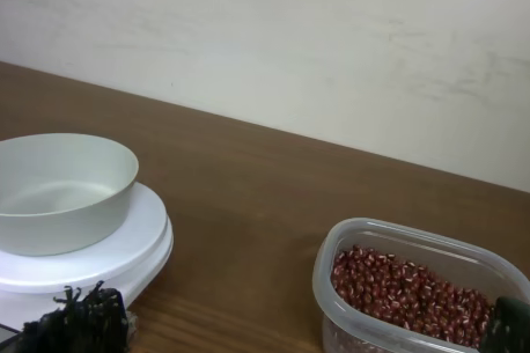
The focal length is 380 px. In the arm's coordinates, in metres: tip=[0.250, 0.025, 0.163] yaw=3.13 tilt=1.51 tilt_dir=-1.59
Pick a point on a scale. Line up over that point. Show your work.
Scale: at (2, 285)
Spot straight below the gripper: below the picture
Gap right in the picture: about -0.184 m
Gap up in the picture: about 0.114 m
Picture right, in the arm's axes = (cos(yaw), sin(yaw)) = (cos(3.13), sin(3.13)) = (-1.000, 0.012)
Picture up, in the arm's axes = (-sin(yaw), cos(yaw)) = (-0.012, -1.000)
Move = gap right * picture right + gap up * picture up = -0.184 * (-1.000, 0.012) + 0.114 * (-0.012, -1.000) = (0.183, -0.116) m
New position = tip + move = (0.250, 0.025) + (0.183, -0.116) = (0.433, -0.091) m
Length of the move = sqrt(0.183^2 + (-0.116)^2) = 0.217 m
Lined up to begin with (within 0.02 m)? 0.217 >= 0.02, so no
